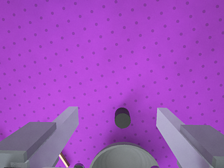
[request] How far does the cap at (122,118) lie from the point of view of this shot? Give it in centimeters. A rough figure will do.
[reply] About 16 cm.
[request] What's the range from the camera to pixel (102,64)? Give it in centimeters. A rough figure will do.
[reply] About 18 cm.
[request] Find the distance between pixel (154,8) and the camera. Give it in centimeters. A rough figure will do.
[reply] About 16 cm.
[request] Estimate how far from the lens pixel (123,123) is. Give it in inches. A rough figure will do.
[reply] About 6 in.
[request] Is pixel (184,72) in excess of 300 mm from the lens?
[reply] No.
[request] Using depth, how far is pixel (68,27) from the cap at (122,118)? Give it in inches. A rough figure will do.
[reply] About 6 in.
